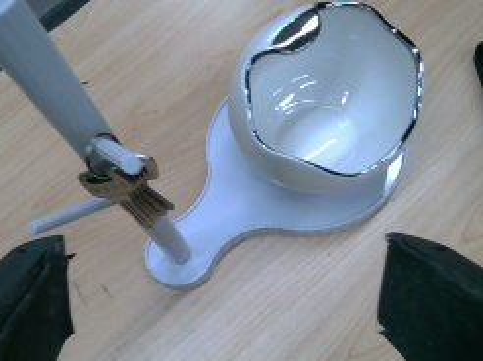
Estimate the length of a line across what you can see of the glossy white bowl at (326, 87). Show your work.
Real size ≈ 12.8 cm
Edge pixels: (237, 66), (412, 124)
Apparent size = sqrt((412 - 237)^2 + (124 - 66)^2) = 184 px
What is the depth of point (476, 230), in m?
0.33
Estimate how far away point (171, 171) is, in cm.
39.8
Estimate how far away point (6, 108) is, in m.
0.47
